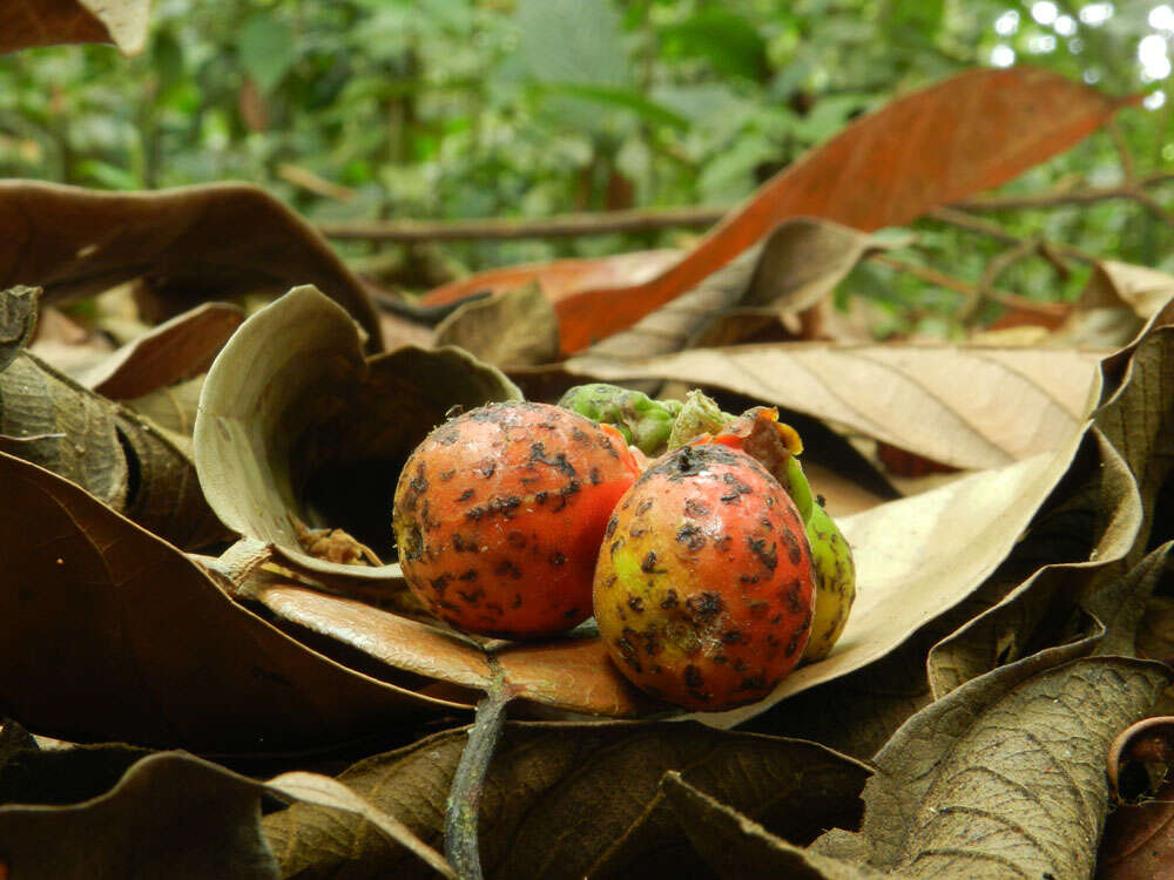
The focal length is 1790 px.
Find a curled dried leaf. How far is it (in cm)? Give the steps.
Location: (321, 425)
Endpoints: (203, 488), (464, 352)
Size in the image = √((464 − 203)² + (488 − 352)²) = 294 px
Real size ≈ 3.5 cm
Depth = focal length × real size / size in the image = 1790 × 3.5 / 294 = 21.3 cm
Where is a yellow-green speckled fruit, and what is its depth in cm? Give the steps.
Location: (704, 581)
Endpoints: (704, 447), (704, 710)
Size in the image = 710 − 447 = 263 px
Real size ≈ 2.5 cm
Depth = focal length × real size / size in the image = 1790 × 2.5 / 263 = 17.0 cm
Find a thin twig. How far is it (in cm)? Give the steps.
Location: (526, 229)
Endpoints: (322, 232), (723, 215)
Size in the image = √((723 − 322)² + (232 − 215)²) = 401 px
Real size ≈ 10.2 cm
Depth = focal length × real size / size in the image = 1790 × 10.2 / 401 = 45.5 cm
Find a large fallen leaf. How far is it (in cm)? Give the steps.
Location: (881, 618)
Endpoints: (282, 618), (1068, 466)
Size in the image = √((1068 − 282)² + (618 − 466)²) = 801 px
Real size ≈ 9.0 cm
Depth = focal length × real size / size in the image = 1790 × 9.0 / 801 = 20.1 cm
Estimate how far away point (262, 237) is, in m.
0.273
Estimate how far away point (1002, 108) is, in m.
0.368
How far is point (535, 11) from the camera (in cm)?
51.5
